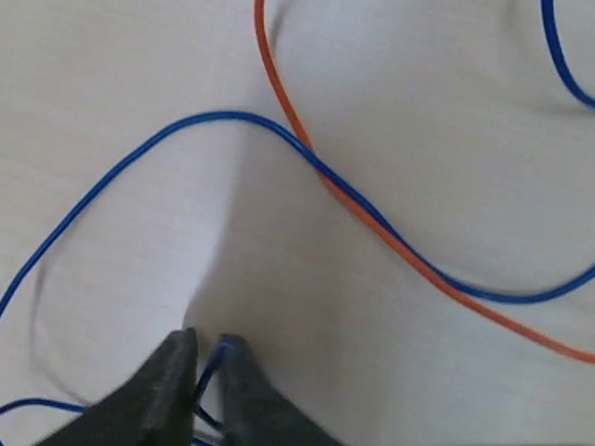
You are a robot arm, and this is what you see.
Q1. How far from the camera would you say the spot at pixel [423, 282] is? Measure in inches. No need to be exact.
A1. Around 6 inches.

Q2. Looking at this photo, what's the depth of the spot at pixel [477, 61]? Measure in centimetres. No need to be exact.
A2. It's about 13 centimetres away.

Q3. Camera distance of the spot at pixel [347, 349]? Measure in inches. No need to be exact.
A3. 6 inches or so.

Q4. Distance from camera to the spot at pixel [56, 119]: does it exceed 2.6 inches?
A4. Yep

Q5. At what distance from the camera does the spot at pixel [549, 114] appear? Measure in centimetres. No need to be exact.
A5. Roughly 13 centimetres.

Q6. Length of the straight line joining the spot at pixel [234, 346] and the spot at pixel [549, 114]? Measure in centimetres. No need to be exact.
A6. Roughly 8 centimetres.

